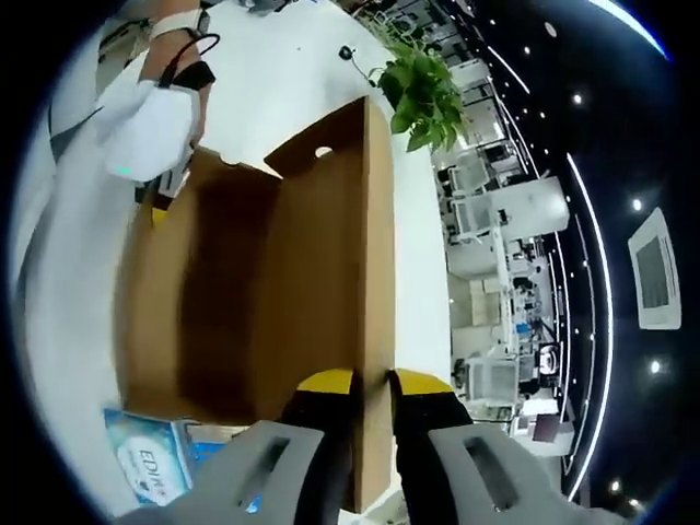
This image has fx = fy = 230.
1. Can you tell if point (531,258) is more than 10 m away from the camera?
No.
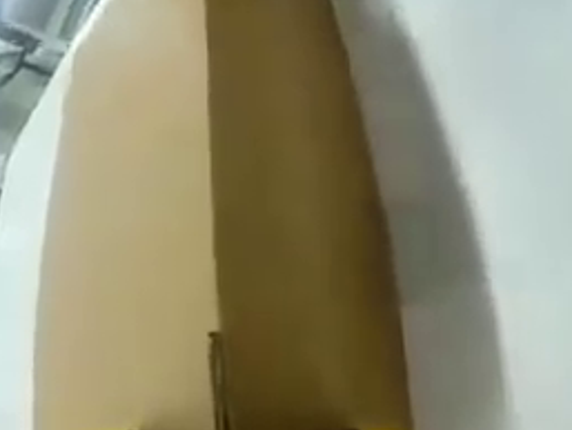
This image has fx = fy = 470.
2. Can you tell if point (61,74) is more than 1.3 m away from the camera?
No.
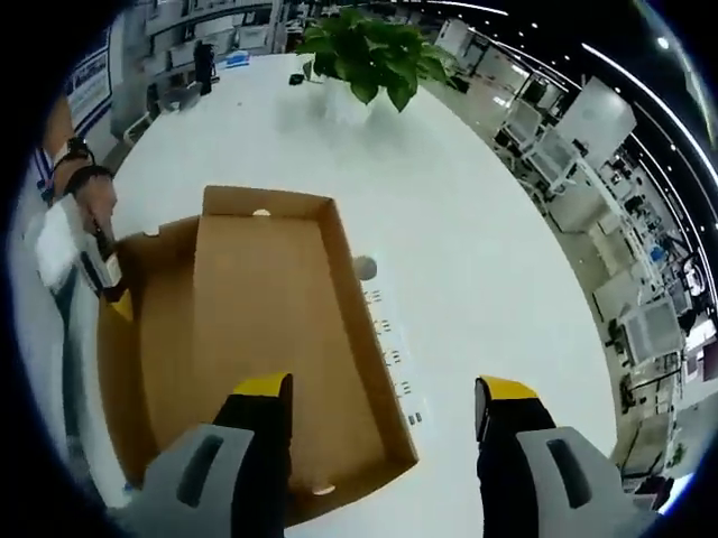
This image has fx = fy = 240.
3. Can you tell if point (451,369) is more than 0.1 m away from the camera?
Yes.
